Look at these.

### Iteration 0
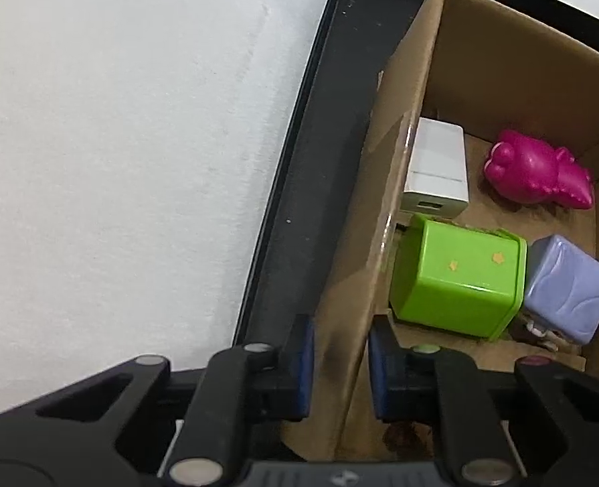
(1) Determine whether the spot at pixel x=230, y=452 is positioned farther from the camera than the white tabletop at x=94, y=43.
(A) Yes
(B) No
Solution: B

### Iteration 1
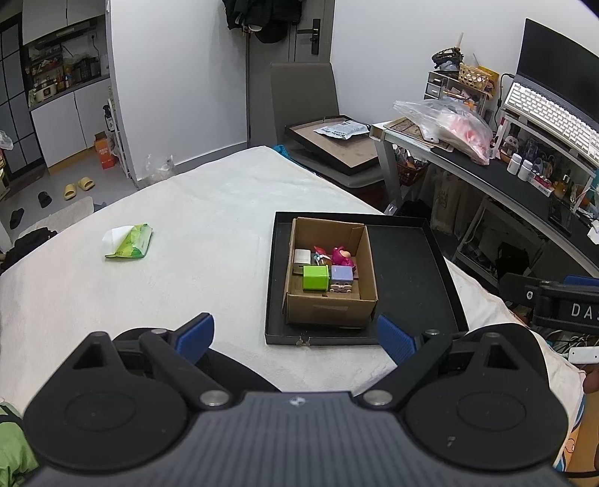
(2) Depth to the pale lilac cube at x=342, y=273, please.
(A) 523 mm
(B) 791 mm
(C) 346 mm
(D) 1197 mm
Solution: A
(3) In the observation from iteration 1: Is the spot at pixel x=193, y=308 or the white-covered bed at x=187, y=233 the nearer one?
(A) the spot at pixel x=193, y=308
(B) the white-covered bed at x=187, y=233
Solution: A
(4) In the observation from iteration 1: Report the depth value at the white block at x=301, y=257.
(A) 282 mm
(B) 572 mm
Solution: B
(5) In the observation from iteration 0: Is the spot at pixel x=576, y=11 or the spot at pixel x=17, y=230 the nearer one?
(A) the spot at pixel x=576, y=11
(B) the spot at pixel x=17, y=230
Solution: B
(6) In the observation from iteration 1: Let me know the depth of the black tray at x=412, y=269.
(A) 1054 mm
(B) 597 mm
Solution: B
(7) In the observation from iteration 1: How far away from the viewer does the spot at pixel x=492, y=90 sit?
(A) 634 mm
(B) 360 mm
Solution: A
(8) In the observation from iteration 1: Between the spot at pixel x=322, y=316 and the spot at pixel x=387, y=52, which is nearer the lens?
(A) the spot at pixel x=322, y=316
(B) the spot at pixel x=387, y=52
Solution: A
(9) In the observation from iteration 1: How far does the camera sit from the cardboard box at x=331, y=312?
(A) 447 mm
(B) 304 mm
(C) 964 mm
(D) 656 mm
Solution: A
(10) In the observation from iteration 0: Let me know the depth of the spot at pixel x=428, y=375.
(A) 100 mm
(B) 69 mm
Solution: A
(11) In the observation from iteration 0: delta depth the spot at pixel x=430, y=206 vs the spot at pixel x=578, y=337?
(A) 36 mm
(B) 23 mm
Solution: A
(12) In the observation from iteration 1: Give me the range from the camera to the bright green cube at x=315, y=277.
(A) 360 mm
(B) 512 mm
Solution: B
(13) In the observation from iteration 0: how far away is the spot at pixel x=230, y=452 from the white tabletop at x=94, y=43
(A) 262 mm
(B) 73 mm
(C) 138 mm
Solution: A
